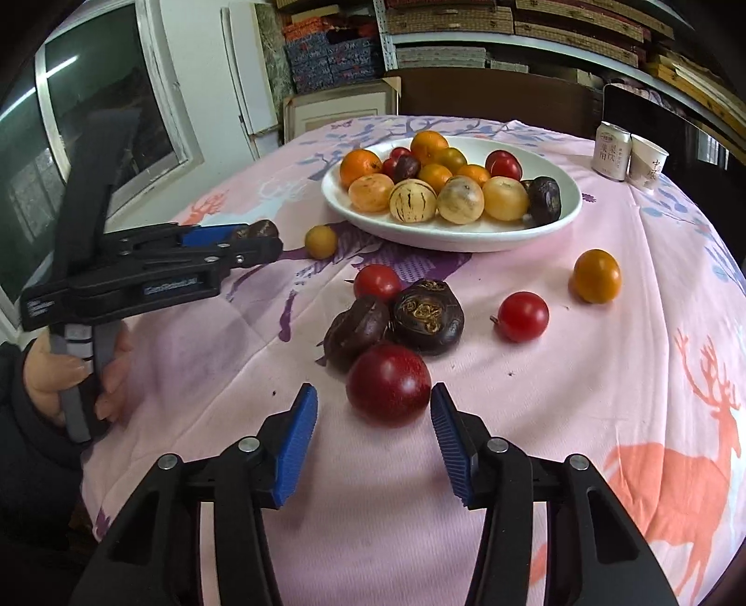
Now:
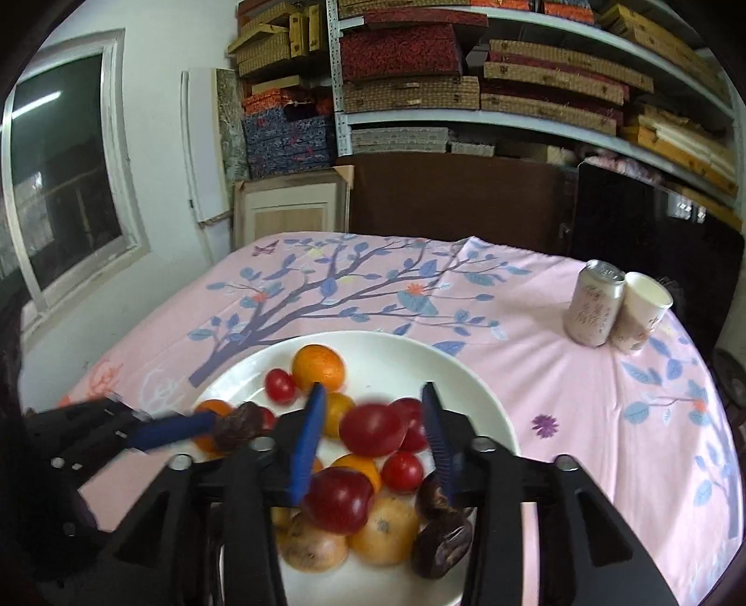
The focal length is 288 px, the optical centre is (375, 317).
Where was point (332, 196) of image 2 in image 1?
[382, 103]
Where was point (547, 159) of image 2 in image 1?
[577, 80]
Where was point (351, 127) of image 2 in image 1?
[395, 46]
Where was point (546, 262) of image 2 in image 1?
[576, 139]
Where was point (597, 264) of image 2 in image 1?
[609, 124]
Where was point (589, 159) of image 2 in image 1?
[615, 84]
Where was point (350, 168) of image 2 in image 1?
[397, 79]
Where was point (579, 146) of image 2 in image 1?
[606, 72]
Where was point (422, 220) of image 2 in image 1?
hidden
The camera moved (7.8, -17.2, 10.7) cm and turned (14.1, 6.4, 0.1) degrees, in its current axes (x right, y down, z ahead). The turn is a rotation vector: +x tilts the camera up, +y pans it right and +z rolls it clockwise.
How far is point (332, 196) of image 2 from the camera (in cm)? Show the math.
Same point in image 1: (382, 103)
Lens distortion: too large to triangulate
Depth by eye: about 109.2 cm
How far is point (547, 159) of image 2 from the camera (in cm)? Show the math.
Same point in image 1: (577, 80)
Lens distortion: too large to triangulate
Depth by eye: about 79.9 cm
